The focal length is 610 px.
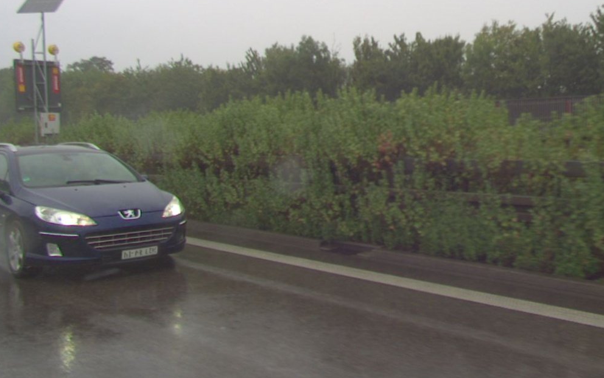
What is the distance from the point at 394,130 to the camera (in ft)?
27.4

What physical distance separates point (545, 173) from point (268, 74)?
43227 millimetres

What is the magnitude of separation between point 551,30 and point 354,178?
964 inches

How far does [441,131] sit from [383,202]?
116cm

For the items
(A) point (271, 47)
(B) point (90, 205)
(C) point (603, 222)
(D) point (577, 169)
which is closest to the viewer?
(C) point (603, 222)

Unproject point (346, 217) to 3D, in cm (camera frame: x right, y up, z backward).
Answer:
(65, -40, -878)

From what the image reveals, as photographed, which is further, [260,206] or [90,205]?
[260,206]

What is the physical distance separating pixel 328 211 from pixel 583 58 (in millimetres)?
22725

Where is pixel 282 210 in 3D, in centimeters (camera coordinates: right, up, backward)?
(-26, -30, -932)

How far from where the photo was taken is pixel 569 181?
6.81 meters

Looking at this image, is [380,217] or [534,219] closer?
[534,219]

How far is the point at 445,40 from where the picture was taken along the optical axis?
35.4m

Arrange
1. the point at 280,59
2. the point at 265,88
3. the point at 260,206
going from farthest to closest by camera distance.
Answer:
the point at 265,88 > the point at 280,59 > the point at 260,206

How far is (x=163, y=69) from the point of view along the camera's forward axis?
7035 cm

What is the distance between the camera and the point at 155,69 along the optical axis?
70535 millimetres

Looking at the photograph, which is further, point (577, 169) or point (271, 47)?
point (271, 47)

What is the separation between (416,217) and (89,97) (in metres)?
69.3

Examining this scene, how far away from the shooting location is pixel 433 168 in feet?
26.2

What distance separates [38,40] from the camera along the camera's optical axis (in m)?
21.9

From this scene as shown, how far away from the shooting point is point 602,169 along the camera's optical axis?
6048mm

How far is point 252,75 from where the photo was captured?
5302 cm

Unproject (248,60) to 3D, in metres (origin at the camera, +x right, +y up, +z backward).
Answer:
(-4.47, 10.74, -52.89)

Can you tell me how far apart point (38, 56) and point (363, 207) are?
17.0 meters
